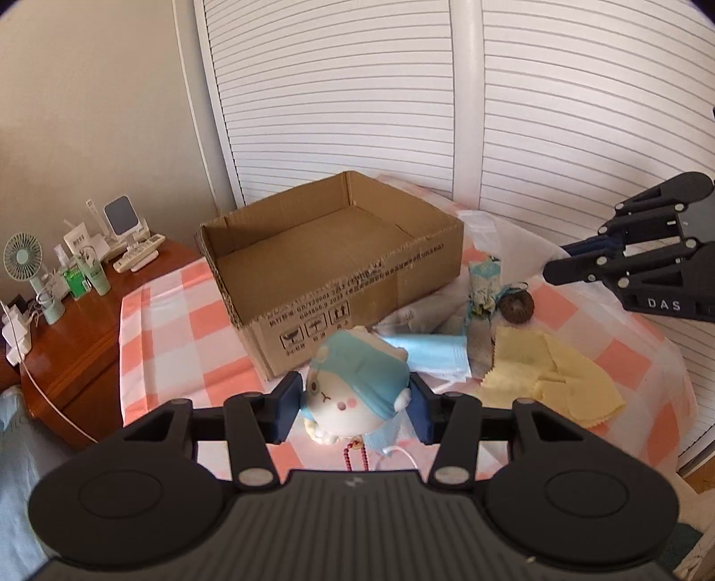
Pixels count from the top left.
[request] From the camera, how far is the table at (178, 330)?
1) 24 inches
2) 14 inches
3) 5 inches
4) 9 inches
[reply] 2
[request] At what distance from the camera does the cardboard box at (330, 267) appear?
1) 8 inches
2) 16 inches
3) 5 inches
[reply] 2
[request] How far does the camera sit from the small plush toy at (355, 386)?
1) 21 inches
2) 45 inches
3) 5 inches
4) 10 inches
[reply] 3
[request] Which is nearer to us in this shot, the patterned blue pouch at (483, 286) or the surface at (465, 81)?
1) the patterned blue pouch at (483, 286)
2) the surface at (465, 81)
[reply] 1
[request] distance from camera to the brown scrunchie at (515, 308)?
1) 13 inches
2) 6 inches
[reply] 1
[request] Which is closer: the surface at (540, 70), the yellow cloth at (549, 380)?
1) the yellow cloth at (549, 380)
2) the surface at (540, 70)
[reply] 1
